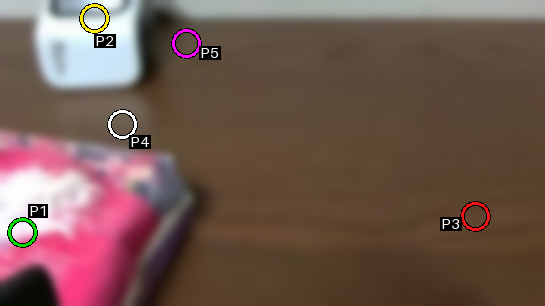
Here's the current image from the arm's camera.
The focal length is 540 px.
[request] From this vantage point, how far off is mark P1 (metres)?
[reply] Around 0.260 m.
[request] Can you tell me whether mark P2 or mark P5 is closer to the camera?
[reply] Mark P2.
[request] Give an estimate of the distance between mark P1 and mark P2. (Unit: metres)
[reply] Around 0.251 m.
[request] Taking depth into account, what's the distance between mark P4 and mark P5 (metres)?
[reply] Around 0.149 m.
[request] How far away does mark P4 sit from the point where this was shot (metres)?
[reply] Around 0.443 m.
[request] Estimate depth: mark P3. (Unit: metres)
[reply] Around 0.335 m.
